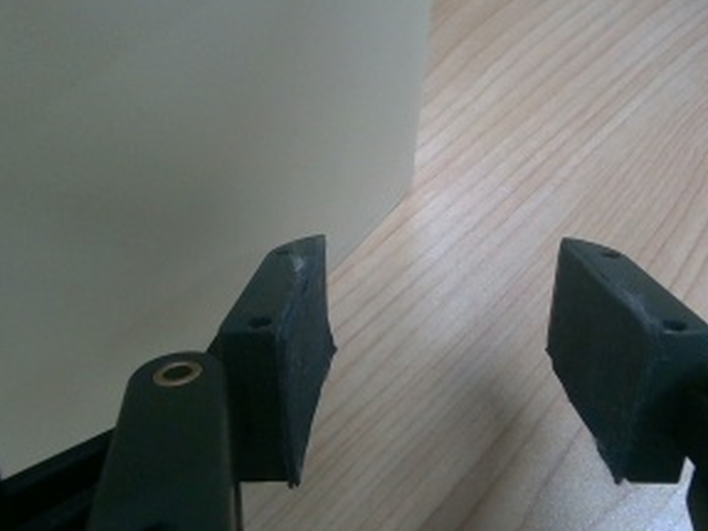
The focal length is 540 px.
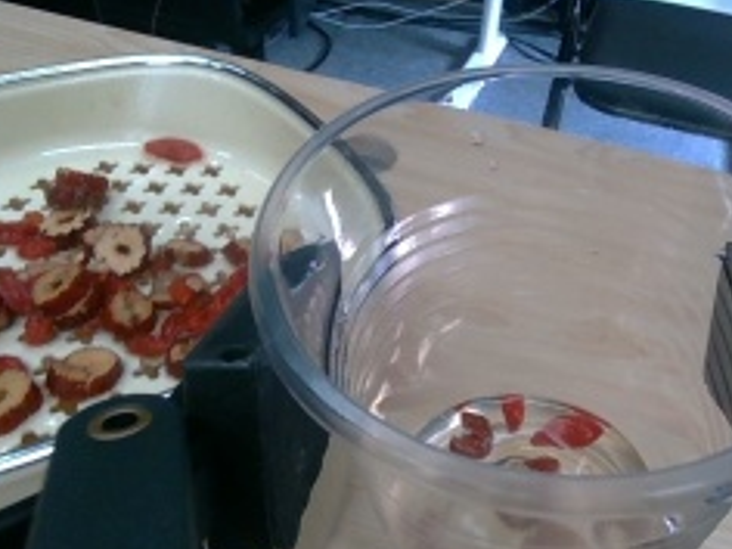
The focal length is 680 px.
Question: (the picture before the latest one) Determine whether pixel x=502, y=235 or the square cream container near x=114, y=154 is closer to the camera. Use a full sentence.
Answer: Between pixel x=502, y=235 and the square cream container near x=114, y=154, the one closer to the camera is the square cream container near x=114, y=154.

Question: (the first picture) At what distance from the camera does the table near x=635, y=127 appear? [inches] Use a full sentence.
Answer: The estimated depth of the table near x=635, y=127 from the camera is 6.3 inches.

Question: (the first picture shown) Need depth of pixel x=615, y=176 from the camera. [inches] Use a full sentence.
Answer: The estimated depth of pixel x=615, y=176 from the camera is 5.9 inches.

